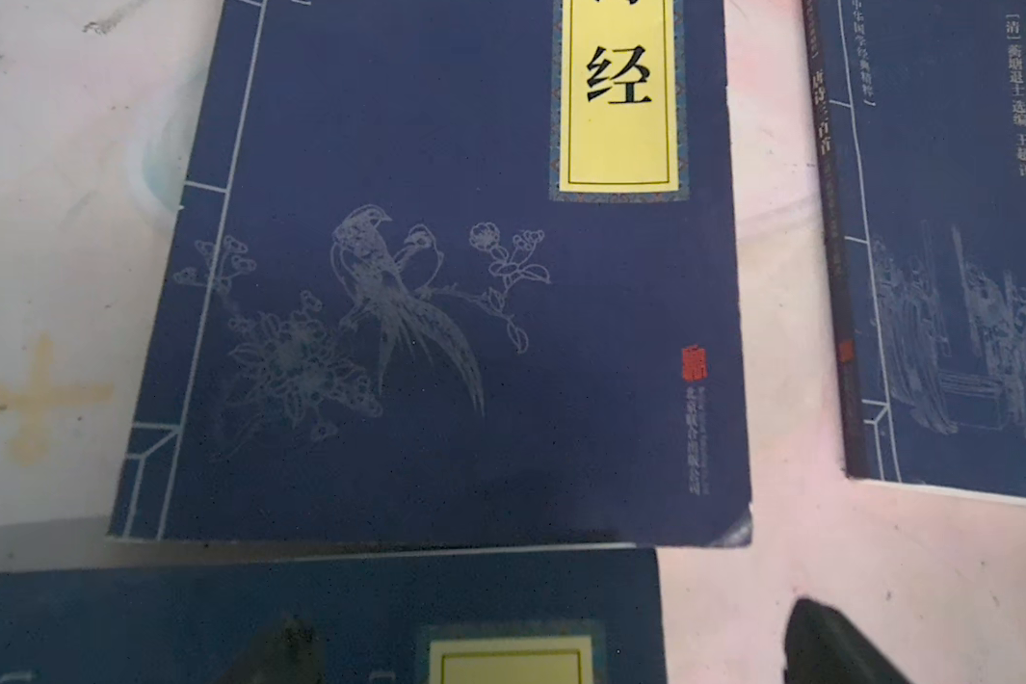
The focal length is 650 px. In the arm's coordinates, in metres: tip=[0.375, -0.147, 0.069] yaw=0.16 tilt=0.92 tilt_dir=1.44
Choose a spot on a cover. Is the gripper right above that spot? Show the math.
Cover: pixel (448, 336)
Spot straight below the gripper: (498, 600)
Gap right in the picture ~ -0.009 m
Gap up in the picture ~ 0.049 m
Picture right, in the arm's axes = (cos(yaw), sin(yaw)) = (cos(0.16), sin(0.16)) = (0.987, 0.159)
Picture up, in the arm's axes = (-sin(yaw), cos(yaw)) = (-0.159, 0.987)
Move = gap right * picture right + gap up * picture up = -0.009 * (0.987, 0.159) + 0.049 * (-0.159, 0.987) = (-0.017, 0.047) m
Target = tip + move = (0.375, -0.147) + (-0.017, 0.047) = (0.358, -0.100) m
Length of the move = sqrt((-0.017)**2 + 0.047**2) = 0.050 m
Lined up (within 0.02 m)? 0.050 >= 0.02, so no
